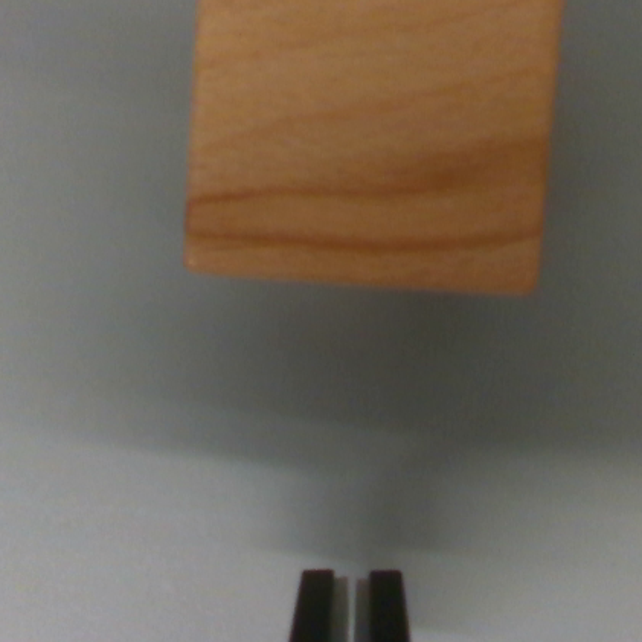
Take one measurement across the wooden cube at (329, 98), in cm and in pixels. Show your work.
Actual size ≈ 4.4 cm
Endpoints: (194, 88), (551, 115)
Size in the image = √((551 − 194)² + (115 − 88)²) = 358 px
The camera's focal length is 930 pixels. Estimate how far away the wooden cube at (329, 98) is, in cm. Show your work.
Depth = focal length × actual size / size in the image = 930 × 4.4 / 358 = 11.4 cm
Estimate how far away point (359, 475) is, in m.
0.159
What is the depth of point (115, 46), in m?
0.153
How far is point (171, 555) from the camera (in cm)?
15.9
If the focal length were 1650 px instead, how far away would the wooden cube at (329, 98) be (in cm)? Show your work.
Depth = focal length × actual size / size in the image = 1650 × 4.4 / 358 = 20.3 cm
